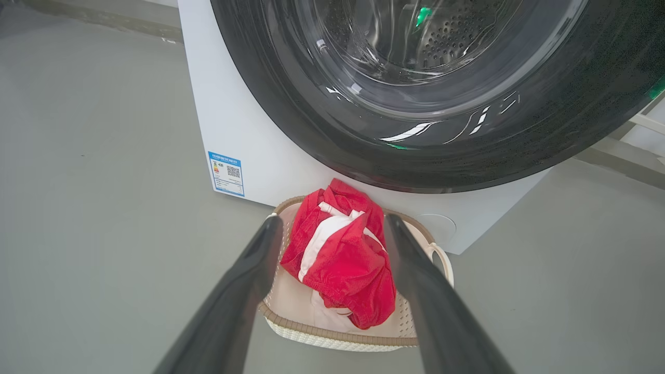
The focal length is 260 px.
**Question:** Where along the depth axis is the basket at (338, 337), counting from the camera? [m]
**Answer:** 0.308 m.

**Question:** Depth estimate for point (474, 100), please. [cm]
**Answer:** 33.7 cm.

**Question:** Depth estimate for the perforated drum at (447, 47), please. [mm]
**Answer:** 330 mm.

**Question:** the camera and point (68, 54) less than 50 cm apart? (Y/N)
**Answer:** N.

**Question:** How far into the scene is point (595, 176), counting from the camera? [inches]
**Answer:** 40.2 in.

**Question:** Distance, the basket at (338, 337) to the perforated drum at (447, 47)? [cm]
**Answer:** 39.7 cm.

